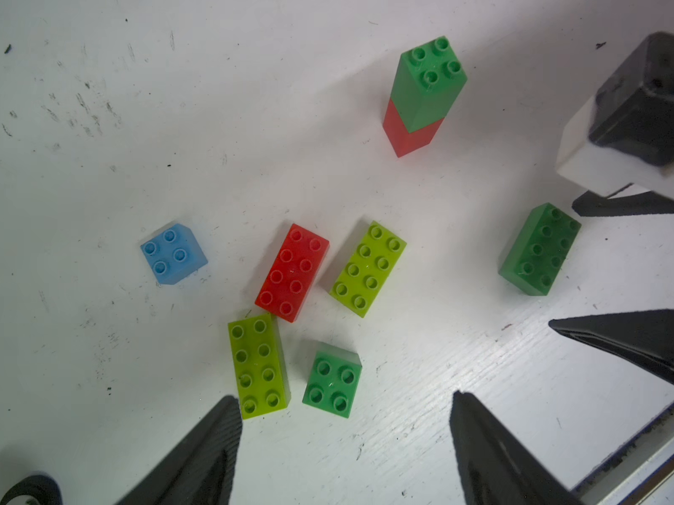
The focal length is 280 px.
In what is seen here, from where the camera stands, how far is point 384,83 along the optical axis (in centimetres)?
25.5

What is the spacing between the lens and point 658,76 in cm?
8.9

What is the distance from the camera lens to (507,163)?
244 mm

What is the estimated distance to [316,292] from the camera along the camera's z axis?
23.2cm

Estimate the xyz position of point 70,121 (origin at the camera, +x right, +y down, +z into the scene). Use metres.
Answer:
(-0.228, -0.106, 0.253)

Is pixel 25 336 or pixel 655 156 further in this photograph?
pixel 25 336

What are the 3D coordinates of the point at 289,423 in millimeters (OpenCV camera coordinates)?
(-35, 121, 218)

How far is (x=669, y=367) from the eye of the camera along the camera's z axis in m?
0.135

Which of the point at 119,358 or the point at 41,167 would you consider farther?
the point at 41,167

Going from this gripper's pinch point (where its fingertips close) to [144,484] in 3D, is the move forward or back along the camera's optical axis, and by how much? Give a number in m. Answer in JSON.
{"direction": "back", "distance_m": 0.031}

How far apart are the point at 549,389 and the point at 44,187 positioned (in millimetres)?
439

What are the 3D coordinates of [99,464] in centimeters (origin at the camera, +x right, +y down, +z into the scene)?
(-17.2, 14.5, 21.7)

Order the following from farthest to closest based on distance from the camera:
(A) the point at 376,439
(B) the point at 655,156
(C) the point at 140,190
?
(C) the point at 140,190, (A) the point at 376,439, (B) the point at 655,156

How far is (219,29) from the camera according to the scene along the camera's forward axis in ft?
0.868

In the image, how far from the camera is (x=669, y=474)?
21.0cm

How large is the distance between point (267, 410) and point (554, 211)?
10.04 inches

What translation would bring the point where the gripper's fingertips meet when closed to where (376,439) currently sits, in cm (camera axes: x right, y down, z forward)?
(2.6, 8.3, 12.0)

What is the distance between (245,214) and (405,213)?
13.4 cm

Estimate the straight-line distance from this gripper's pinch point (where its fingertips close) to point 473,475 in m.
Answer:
0.040

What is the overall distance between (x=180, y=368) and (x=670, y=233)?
425mm

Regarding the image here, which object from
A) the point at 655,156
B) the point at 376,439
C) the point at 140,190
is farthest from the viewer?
the point at 140,190

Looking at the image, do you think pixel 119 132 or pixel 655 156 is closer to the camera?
pixel 655 156

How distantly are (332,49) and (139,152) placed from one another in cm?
19.0

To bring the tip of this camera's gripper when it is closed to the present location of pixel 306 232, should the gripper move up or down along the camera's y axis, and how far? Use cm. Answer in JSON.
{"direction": "up", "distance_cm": 6.4}

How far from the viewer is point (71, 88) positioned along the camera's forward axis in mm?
258

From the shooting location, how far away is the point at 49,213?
24.3 cm

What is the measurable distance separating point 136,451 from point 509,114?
1.308ft
